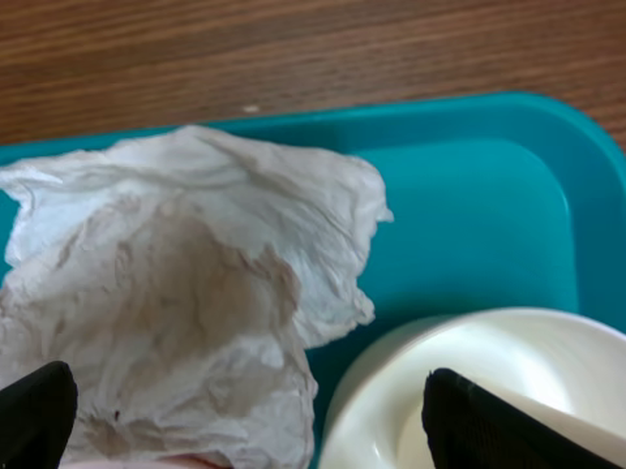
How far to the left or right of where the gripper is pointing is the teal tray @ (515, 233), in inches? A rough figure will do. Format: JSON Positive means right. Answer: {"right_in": 4}
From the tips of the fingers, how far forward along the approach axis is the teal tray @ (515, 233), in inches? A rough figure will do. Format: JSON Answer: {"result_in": 3}
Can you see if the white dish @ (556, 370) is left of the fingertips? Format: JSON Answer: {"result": false}
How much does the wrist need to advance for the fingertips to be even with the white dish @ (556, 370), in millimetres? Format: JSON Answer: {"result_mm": 40}
